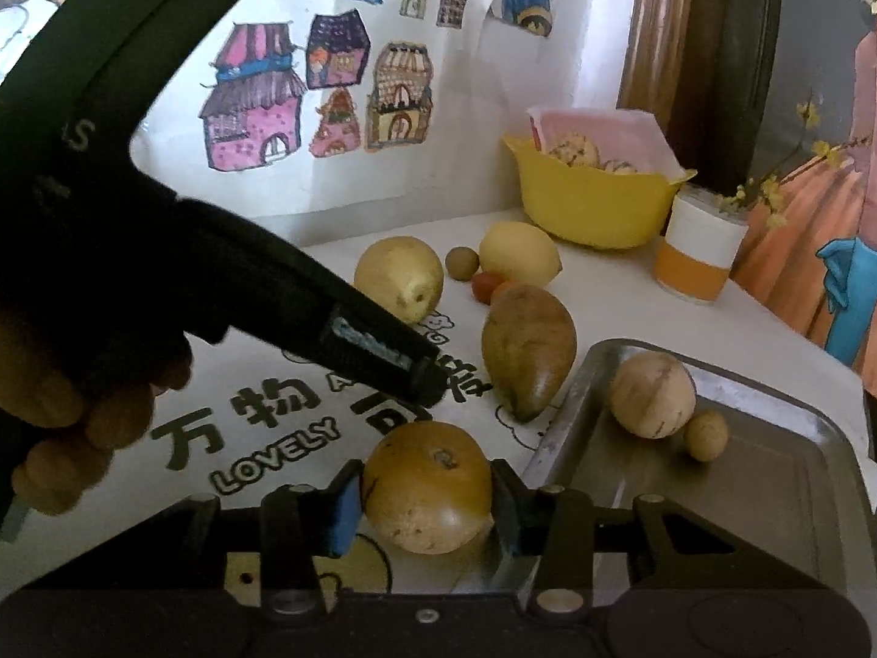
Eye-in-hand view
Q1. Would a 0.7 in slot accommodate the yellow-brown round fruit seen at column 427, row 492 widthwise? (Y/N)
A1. N

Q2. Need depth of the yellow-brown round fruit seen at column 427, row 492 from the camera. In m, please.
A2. 0.112 m

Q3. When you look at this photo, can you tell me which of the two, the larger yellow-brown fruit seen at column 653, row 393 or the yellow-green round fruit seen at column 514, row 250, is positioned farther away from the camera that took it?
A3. the yellow-green round fruit

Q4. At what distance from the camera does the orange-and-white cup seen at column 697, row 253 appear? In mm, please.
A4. 365 mm

